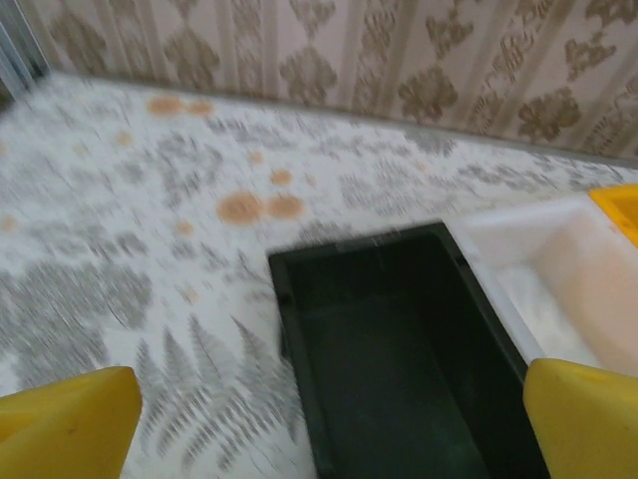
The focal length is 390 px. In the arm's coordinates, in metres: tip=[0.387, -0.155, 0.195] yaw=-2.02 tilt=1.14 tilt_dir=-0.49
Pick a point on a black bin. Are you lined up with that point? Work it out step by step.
Black bin: pixel (389, 359)
Going straight down, the gripper lands at: (307, 460)
Offset right in the image ≈ 0.061 m
Offset up in the image ≈ 0.077 m
Image right, in the arm's axes = (cos(yaw), sin(yaw)) = (cos(-2.02), sin(-2.02)) = (-0.434, -0.901)
Image up, in the arm's axes = (-sin(yaw), cos(yaw)) = (0.901, -0.434)
Move = offset right * image right + offset up * image up = 0.061 * (-0.434, -0.901) + 0.077 * (0.901, -0.434) = (0.043, -0.088) m
New position = tip + move = (0.387, -0.155) + (0.043, -0.088) = (0.430, -0.243) m
Distance to move = sqrt(0.043^2 + (-0.088)^2) = 0.098 m
Lined up (within 0.02 m)? 0.098 >= 0.02, so no
